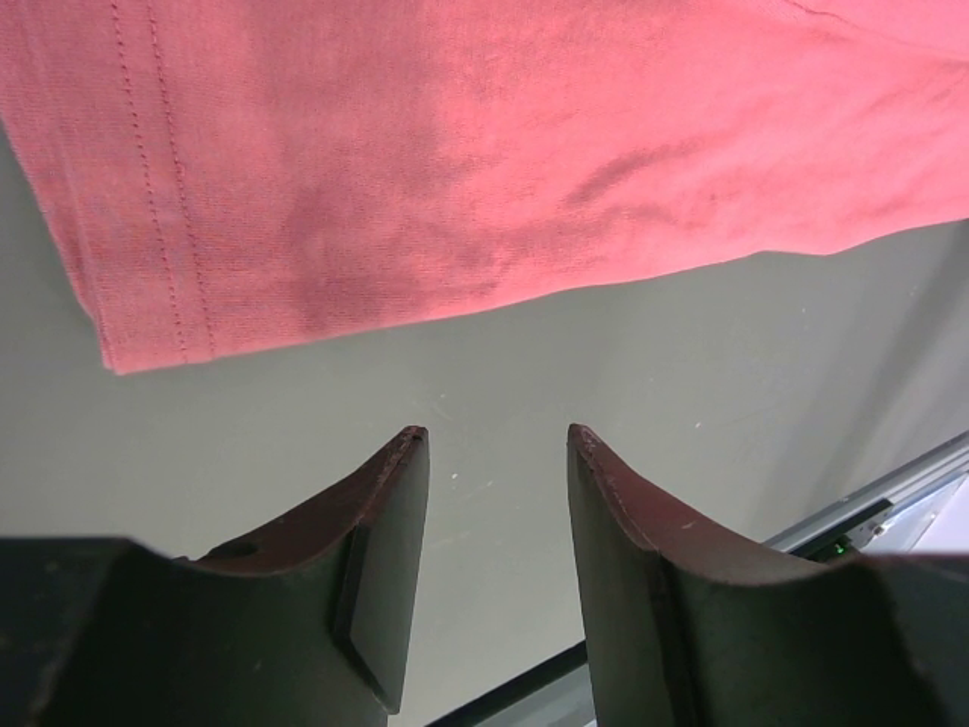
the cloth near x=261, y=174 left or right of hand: Left
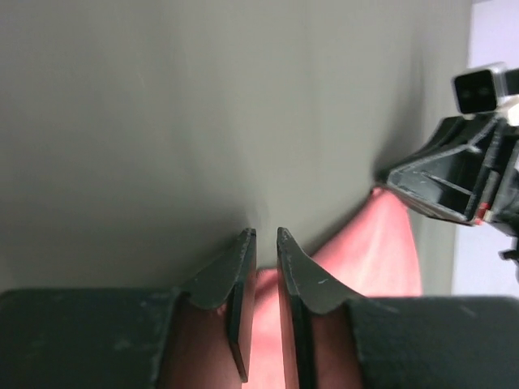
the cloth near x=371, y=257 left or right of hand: Right
